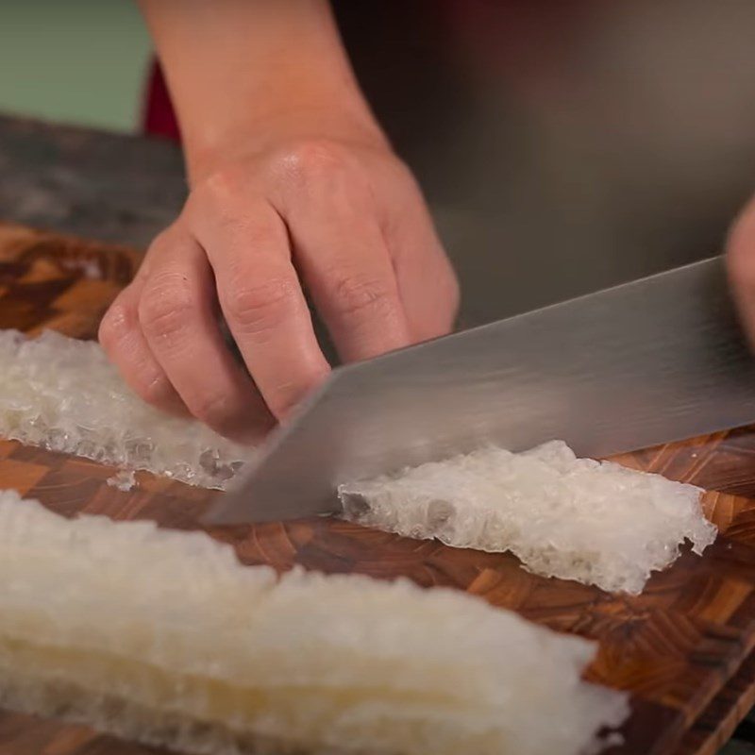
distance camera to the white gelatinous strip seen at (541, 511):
50 centimetres
